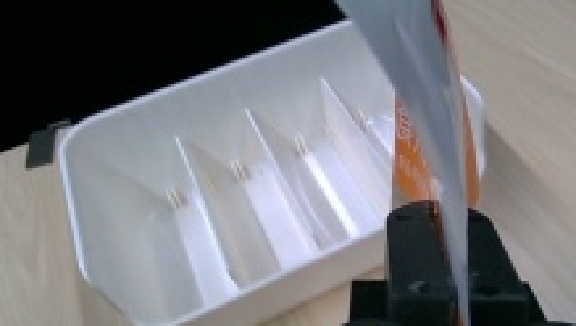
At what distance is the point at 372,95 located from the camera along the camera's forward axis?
43.9 cm

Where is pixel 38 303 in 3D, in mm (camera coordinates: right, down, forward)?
(-168, 97, 413)

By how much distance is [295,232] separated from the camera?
1.298 ft

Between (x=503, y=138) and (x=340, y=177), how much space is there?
12.7 centimetres

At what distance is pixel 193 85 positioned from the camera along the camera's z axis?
0.387 meters

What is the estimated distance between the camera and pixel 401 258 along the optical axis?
0.283 feet

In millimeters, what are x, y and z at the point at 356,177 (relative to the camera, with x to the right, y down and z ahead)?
(51, 11, 417)

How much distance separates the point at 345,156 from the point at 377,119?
0.148ft

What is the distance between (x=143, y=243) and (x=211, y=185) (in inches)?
2.49

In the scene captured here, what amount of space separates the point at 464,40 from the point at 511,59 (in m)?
0.050

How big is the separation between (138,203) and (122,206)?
0.018 m

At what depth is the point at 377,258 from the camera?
0.349 meters

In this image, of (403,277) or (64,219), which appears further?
(64,219)

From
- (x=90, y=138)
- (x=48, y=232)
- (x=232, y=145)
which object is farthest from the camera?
(x=48, y=232)

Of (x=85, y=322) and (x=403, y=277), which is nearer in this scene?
(x=403, y=277)

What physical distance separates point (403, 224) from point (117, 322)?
32.6cm

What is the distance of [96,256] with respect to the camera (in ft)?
1.061

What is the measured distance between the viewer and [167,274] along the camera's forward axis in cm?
39.6

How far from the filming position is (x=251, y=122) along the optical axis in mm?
393

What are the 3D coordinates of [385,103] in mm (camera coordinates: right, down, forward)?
(77, -46, 444)

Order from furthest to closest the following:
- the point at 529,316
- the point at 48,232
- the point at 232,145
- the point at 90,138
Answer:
the point at 48,232, the point at 232,145, the point at 90,138, the point at 529,316

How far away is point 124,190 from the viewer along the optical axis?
1.345ft

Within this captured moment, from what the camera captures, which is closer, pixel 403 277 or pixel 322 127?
pixel 403 277
